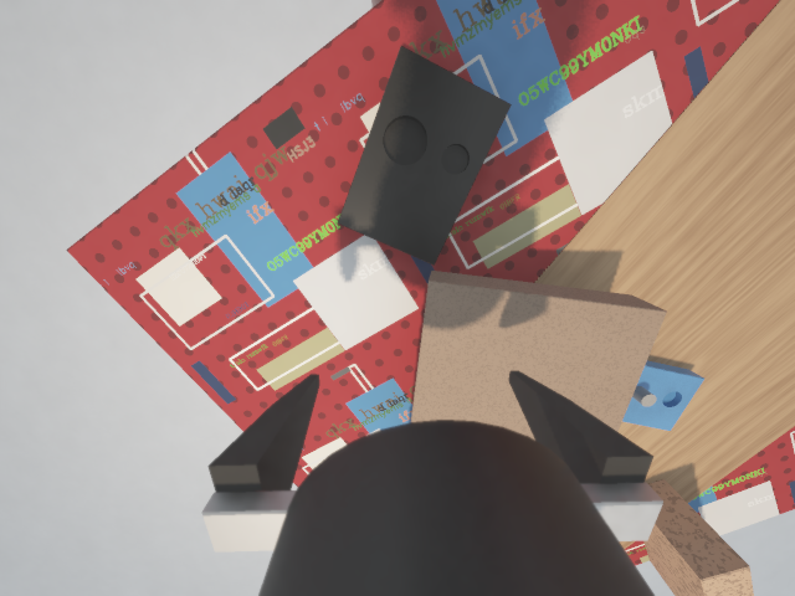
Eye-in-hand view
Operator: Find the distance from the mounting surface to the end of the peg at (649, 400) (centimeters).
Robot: 1.0 cm
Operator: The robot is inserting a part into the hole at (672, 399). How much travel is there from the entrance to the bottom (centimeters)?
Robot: 0.5 cm
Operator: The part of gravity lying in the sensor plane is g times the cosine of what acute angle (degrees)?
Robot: 72 deg
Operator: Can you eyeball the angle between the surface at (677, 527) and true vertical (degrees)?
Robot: 0 deg
